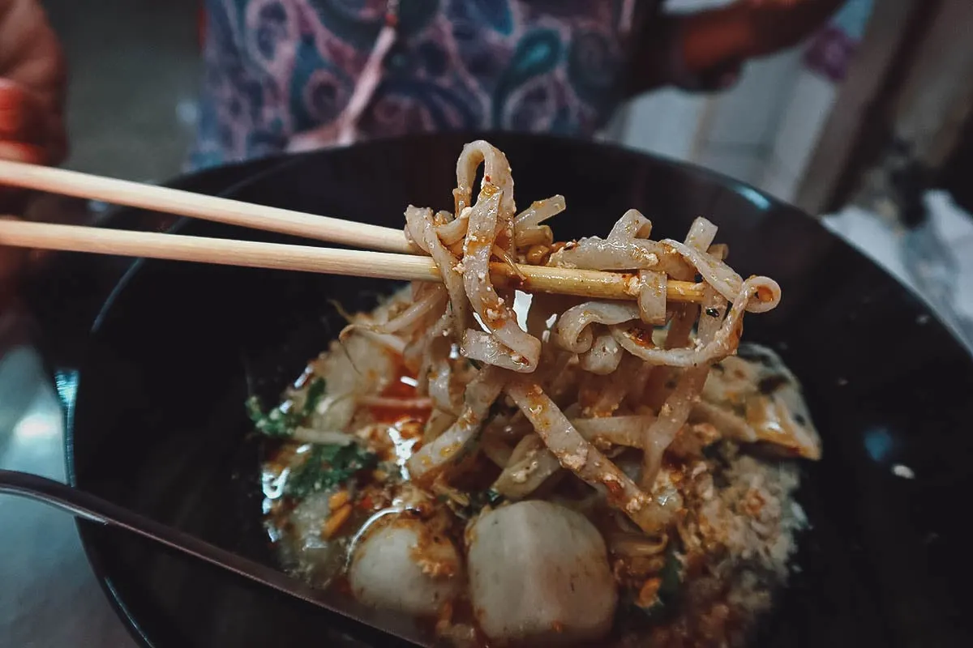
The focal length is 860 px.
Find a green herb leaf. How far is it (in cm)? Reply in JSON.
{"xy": [327, 468], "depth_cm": 22.0}
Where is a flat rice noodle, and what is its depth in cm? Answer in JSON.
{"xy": [684, 390], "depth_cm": 18.8}
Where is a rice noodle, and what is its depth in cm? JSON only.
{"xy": [584, 457], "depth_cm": 18.5}
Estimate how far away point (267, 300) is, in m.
0.243
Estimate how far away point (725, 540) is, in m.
0.213
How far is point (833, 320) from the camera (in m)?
0.231
